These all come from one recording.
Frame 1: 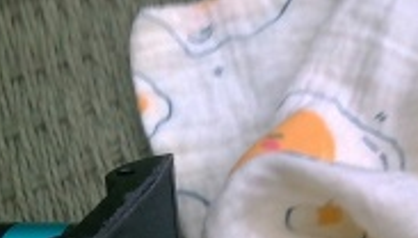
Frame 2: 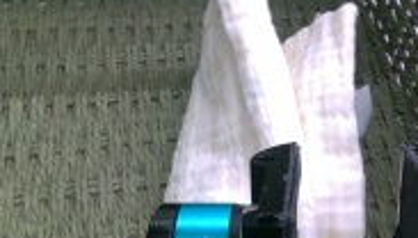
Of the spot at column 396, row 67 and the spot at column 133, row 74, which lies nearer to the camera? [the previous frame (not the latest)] Closer: the spot at column 396, row 67
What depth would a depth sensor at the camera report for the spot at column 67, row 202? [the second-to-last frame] Roughly 192 mm from the viewpoint.
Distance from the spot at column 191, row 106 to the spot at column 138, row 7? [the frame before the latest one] About 54 mm apart.
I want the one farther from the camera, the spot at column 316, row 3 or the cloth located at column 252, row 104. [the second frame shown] It would be the spot at column 316, row 3.
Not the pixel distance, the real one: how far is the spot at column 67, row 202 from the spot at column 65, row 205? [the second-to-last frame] I get 1 mm.
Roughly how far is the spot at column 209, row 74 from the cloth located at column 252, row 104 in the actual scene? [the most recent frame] Roughly 37 mm in a straight line.
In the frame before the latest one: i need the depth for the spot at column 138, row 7 225 mm from the camera.
